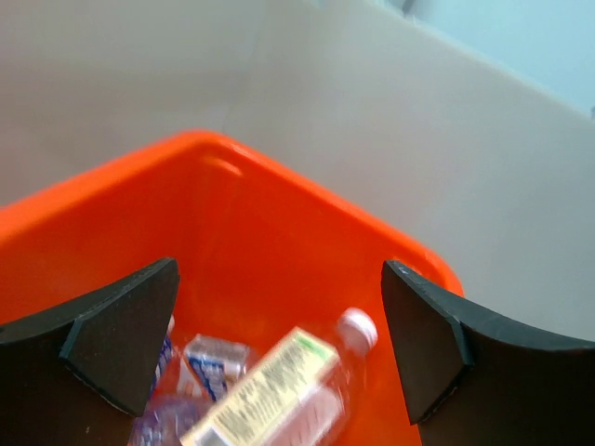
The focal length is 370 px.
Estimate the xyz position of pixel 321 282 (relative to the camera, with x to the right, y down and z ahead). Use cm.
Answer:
(3.4, 6.1, 40.3)

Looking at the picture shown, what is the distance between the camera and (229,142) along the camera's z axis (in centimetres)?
37.0

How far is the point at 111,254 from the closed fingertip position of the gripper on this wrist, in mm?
192

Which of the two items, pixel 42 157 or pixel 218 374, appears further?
pixel 42 157

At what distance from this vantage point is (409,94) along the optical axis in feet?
1.73

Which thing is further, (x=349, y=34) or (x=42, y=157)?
(x=349, y=34)

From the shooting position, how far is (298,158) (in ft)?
2.10

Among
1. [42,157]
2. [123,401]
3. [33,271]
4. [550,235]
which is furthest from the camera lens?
[550,235]

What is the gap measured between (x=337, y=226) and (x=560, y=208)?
0.34 meters

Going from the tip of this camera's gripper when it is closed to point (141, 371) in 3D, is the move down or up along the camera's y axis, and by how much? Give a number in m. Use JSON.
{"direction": "down", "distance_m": 0.029}

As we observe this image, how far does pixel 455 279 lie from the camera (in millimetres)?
345

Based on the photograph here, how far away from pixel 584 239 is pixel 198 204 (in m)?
0.50

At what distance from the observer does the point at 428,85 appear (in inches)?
20.08

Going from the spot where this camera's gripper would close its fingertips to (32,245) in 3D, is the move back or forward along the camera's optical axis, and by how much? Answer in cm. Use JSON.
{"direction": "forward", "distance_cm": 5.6}

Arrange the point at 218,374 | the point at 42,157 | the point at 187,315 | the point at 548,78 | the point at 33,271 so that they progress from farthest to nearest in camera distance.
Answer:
1. the point at 548,78
2. the point at 187,315
3. the point at 42,157
4. the point at 218,374
5. the point at 33,271

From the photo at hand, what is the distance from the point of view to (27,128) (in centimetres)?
35.2

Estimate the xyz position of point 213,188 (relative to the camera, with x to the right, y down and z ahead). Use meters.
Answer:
(-0.081, -0.040, 0.383)

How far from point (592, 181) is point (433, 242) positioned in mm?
219

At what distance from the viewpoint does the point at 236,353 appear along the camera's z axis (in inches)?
14.57

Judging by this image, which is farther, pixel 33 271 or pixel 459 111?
pixel 459 111

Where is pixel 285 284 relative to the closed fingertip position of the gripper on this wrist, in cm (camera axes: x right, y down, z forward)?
(0.0, 5.0, 26.8)

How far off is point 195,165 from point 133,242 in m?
0.10

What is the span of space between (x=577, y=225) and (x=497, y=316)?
0.52 metres

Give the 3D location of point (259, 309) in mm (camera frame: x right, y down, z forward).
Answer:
(-37, 101, 442)

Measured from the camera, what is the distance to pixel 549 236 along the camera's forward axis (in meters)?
0.51

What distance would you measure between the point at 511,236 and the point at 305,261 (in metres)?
0.34

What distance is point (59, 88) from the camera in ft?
1.18
